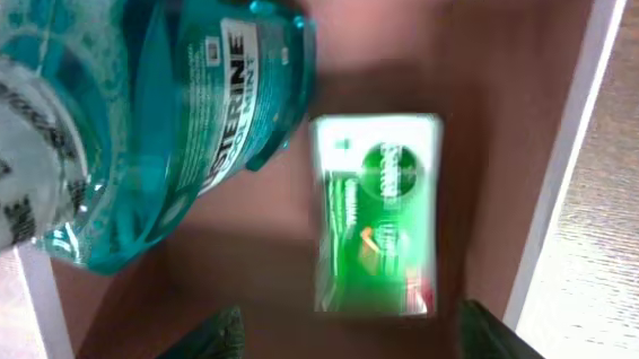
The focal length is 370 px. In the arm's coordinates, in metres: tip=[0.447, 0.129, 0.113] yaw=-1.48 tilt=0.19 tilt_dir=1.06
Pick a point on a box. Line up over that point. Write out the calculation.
Box: at (570, 156)
Where the gripper would land: (369, 208)
Offset right in the picture ≈ 0.063 m
Offset up in the picture ≈ 0.038 m
Picture right, in the arm's axes = (cos(yaw), sin(yaw)) = (cos(-1.48), sin(-1.48)) = (0.091, -0.996)
Picture up, in the arm's axes = (-sin(yaw), cos(yaw)) = (0.996, 0.091)
Move = offset right × picture right + offset up × picture up = 0.063 × (0.091, -0.996) + 0.038 × (0.996, 0.091) = (0.044, -0.059) m
Target = tip + move = (0.447, 0.129) + (0.044, -0.059) = (0.491, 0.070) m
Length of the move = √(0.044² + (-0.059)²) = 0.074 m
Lined up before the move (within 0.02 m)? 0.074 ≥ 0.02, so no
